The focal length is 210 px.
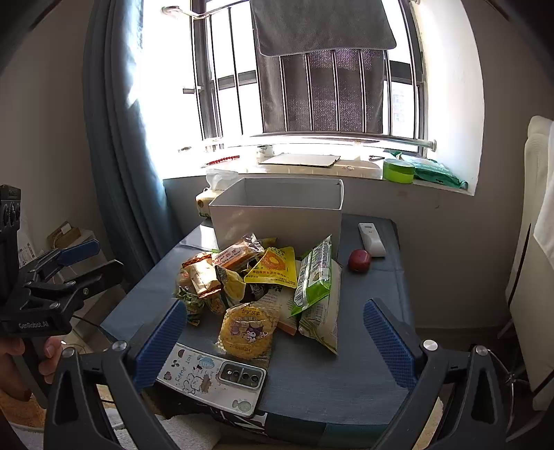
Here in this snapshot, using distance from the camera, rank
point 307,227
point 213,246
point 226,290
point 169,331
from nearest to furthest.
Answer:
point 169,331 < point 226,290 < point 307,227 < point 213,246

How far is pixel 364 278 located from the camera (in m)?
0.390

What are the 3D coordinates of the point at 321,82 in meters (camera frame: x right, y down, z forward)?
(0.227, -0.729, 0.779)

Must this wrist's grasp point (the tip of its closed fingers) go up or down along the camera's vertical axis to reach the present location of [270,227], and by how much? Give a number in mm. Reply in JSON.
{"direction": "up", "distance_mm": 61}

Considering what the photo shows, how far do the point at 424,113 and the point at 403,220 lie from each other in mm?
679

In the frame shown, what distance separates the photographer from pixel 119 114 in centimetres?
50.4

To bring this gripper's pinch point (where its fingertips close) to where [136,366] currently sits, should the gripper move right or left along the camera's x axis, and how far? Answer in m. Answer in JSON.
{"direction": "left", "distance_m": 0.052}

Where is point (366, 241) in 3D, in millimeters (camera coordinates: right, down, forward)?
(220, 5, 466)

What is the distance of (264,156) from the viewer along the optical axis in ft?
2.917

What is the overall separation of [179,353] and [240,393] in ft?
0.375

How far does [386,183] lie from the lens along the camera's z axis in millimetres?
542

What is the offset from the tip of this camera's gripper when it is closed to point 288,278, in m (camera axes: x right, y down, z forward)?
(0.023, 0.025, 0.206)

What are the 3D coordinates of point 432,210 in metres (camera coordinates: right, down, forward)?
(0.494, -0.088, 0.522)

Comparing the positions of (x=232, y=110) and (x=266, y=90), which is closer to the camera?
(x=266, y=90)

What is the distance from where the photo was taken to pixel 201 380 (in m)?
0.232

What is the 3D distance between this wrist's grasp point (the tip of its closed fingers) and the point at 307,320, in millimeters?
164

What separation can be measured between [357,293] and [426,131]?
3.208 ft

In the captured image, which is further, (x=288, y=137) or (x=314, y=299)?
(x=288, y=137)

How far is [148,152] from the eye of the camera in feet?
2.092

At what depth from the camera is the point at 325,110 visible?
85.7 centimetres

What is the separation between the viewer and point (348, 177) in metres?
0.576

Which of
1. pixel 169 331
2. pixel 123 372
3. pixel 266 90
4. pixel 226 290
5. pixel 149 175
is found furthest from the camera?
pixel 266 90

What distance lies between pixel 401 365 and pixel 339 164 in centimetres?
73.9

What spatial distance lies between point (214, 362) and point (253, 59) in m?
1.234

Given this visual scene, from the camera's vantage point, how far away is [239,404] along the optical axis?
205 millimetres

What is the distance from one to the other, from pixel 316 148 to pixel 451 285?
87.6cm

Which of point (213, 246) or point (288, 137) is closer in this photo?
point (213, 246)
